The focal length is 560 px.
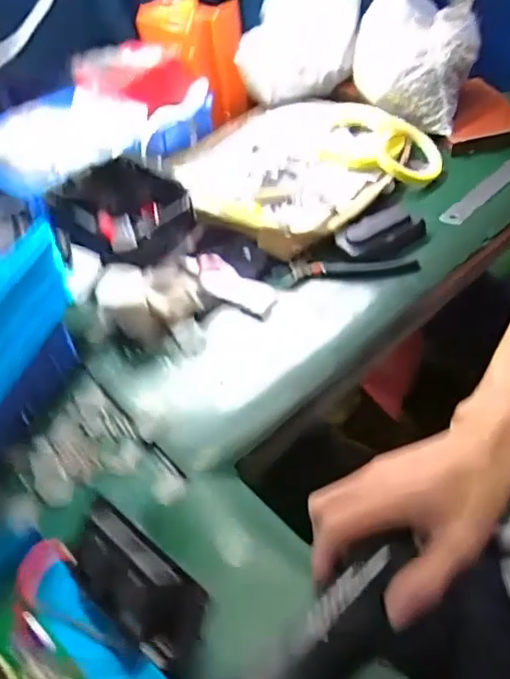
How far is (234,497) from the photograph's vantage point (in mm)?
443

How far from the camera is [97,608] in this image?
34.8 cm

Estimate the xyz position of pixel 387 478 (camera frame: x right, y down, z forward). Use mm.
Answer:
(87, 91, 366)

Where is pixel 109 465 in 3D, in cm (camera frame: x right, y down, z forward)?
(-12.0, 10.4, 46.5)

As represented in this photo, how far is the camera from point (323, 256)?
23.46 inches

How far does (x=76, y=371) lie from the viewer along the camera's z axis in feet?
1.715

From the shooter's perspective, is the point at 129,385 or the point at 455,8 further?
the point at 455,8

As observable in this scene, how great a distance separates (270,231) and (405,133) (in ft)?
0.843

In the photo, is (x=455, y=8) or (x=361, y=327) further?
(x=455, y=8)

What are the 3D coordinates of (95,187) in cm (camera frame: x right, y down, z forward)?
(-17.8, -17.0, 62.6)

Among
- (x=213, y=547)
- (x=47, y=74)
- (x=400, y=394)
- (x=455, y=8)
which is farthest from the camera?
(x=47, y=74)

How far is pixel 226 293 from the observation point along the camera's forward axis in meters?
0.594

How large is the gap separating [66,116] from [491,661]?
0.782 metres

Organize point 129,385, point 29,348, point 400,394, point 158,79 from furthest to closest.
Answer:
point 400,394 > point 158,79 > point 129,385 > point 29,348

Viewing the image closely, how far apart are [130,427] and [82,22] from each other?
4.164ft

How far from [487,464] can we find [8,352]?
1.187ft

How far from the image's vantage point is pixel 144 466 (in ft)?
1.499

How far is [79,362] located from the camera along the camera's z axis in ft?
1.722

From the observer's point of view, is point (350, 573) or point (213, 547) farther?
point (213, 547)

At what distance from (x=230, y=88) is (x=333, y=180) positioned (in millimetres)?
266

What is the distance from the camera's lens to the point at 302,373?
20.96 inches

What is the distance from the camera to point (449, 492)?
34.8 centimetres

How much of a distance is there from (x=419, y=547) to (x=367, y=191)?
0.439 m
